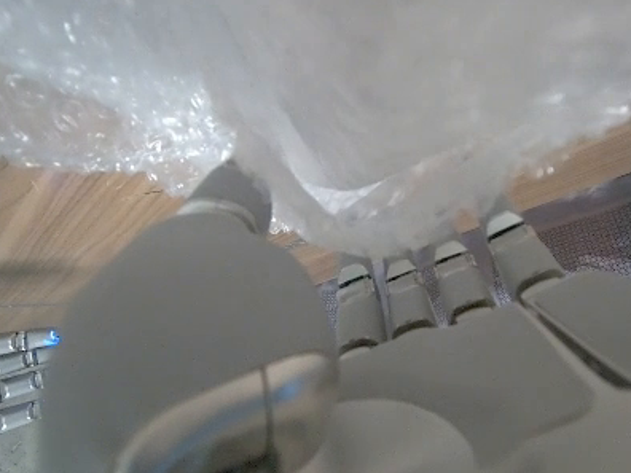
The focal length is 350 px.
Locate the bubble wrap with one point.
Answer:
[338,97]

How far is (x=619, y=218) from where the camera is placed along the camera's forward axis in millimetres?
396

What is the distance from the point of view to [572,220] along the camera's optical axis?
0.436 meters

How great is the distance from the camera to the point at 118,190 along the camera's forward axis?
0.271 metres

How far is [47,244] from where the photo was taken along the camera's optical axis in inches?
13.50

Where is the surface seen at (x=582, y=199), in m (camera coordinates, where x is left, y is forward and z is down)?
(-0.366, 0.441, -0.047)

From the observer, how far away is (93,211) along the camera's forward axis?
29.6cm

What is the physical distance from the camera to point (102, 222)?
12.55 inches

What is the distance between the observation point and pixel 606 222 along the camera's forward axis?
0.405 metres

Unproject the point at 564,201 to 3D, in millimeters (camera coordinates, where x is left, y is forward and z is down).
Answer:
(-352, 457, -46)

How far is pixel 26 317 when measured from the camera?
1.934 feet
